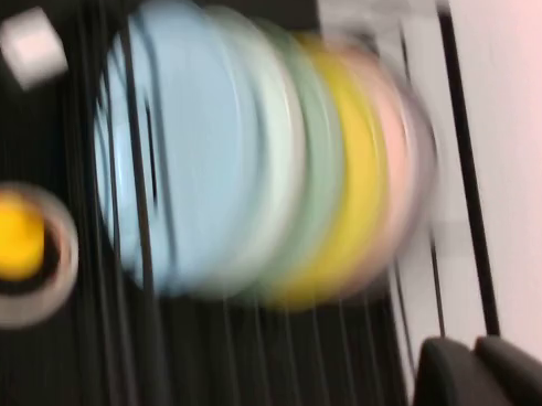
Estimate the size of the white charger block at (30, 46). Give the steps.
True size ≈ 5.3 cm
Endpoints: (15, 15), (47, 78)
Size in pixels = √((47 - 15)² + (78 - 15)²) = 71 px
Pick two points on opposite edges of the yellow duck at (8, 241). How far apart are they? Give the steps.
True size ≈ 6.4 cm
Endpoints: (8, 193), (8, 280)
Size in pixels = 280 - 193 = 87 px
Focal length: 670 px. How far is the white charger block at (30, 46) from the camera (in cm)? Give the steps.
Distance = focal length · true size / size in pixels = 670 · 5.3 / 71 = 50.0 cm
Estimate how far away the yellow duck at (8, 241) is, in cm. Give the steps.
Distance = focal length · true size / size in pixels = 670 · 6.4 / 87 = 49.3 cm
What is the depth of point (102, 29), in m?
0.536
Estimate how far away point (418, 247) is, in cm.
63.4
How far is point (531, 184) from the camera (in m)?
0.524
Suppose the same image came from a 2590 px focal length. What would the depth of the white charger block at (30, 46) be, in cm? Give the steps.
Distance = focal length · true size / size in pixels = 2590 · 5.3 / 71 = 193.3 cm
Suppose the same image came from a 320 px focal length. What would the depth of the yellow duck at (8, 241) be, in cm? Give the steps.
Distance = focal length · true size / size in pixels = 320 · 6.4 / 87 = 23.5 cm
